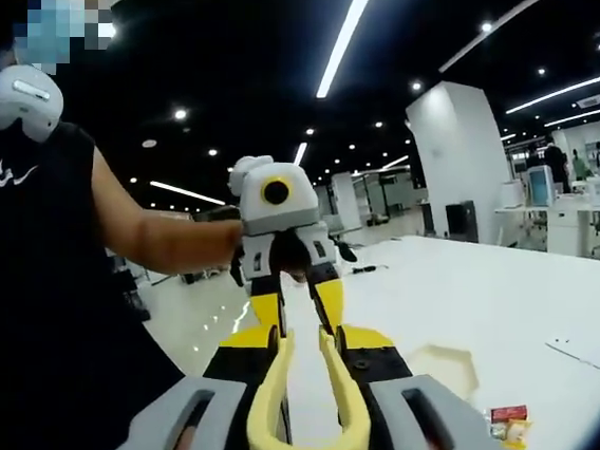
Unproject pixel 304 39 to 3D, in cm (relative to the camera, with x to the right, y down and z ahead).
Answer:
(2.6, -186.0, 166.8)

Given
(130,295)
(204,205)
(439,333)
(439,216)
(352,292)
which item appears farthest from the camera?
(204,205)

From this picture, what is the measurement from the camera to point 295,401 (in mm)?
381

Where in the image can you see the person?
(38,286)

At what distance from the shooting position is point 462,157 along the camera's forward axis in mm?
2226

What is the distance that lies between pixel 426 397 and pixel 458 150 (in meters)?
3.158

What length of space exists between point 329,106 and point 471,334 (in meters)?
3.410

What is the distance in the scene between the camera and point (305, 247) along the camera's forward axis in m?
0.207

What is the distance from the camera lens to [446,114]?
7.362 feet

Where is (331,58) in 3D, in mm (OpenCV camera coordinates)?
(272, -1551, 1643)

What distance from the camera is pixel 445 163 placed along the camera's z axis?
8.456 ft

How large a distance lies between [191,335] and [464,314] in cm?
301.4

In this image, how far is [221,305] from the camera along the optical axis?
137.28 inches

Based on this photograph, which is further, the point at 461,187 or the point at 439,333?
the point at 461,187

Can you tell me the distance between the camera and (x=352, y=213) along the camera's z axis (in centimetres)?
556.4

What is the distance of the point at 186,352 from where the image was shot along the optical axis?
2028 mm

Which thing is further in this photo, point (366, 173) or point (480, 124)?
point (366, 173)

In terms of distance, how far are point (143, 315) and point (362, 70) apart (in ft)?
16.840
